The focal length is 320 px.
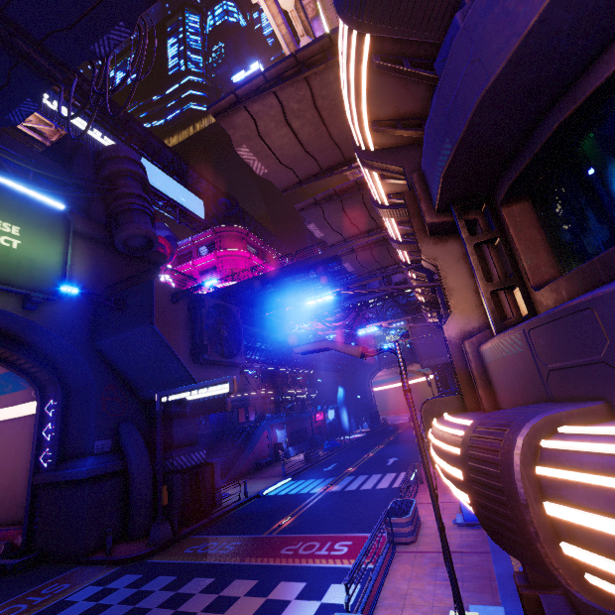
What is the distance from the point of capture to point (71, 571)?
47.5 ft

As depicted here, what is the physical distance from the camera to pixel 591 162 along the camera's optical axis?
7.77 feet

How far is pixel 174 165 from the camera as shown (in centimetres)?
5265

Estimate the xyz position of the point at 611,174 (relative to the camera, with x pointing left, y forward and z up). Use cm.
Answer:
(-217, 224, 95)

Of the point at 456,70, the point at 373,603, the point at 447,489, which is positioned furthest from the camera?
the point at 447,489

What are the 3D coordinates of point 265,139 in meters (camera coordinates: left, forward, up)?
(1.23, 9.27, 4.92)

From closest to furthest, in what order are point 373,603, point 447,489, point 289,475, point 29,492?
point 373,603, point 447,489, point 29,492, point 289,475

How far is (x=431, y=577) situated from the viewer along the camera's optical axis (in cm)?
903

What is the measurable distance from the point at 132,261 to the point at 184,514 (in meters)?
16.8

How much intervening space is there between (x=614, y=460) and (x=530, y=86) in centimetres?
248

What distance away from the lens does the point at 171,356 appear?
18.3 metres

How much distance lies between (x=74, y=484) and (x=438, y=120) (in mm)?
22240

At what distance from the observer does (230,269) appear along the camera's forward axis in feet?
164

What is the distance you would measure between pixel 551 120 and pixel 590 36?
0.53 metres

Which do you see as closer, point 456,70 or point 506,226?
point 456,70

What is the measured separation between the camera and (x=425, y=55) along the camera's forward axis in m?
3.50

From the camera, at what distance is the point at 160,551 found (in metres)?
15.2

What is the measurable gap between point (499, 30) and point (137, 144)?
56.0 m

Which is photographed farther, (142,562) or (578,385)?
(142,562)

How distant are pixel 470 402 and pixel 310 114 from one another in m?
8.39

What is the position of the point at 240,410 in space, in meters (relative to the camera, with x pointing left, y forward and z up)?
(9.73, 46.35, -14.91)

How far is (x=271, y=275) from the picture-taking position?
32671 mm

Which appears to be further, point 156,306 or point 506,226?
point 156,306
